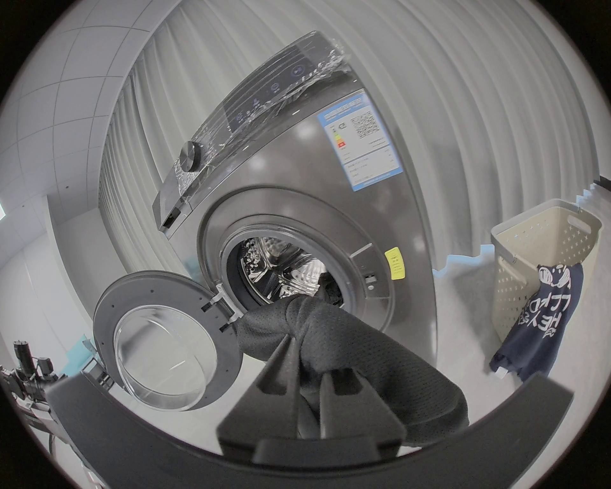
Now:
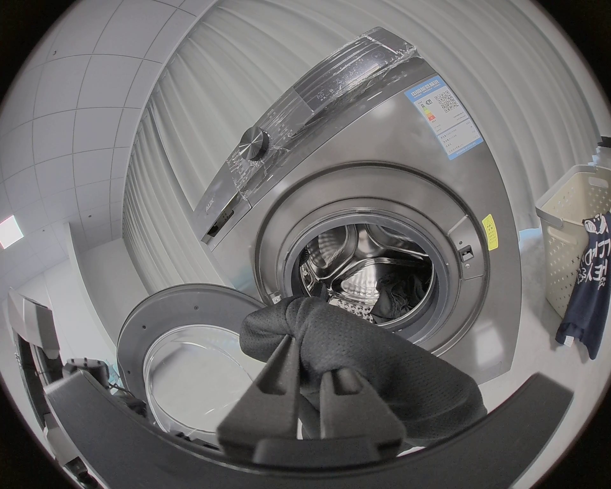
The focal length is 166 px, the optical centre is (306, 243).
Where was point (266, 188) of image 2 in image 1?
[201, 196]
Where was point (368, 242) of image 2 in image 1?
hidden
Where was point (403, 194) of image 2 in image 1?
[308, 217]
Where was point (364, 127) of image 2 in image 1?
[273, 152]
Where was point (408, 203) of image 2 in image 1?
[312, 226]
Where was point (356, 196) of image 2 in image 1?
[269, 214]
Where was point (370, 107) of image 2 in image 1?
[281, 131]
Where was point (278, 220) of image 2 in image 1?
[213, 223]
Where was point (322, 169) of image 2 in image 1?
[240, 187]
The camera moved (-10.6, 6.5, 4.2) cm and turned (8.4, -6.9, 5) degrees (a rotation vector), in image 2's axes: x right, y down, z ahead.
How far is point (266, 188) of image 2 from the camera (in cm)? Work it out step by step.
Same point in image 1: (201, 196)
Lens distortion: too large to triangulate
Depth ≈ 27.5 cm
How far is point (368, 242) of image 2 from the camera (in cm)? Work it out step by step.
Same point in image 1: hidden, so can't triangulate
Depth ≈ 52.3 cm
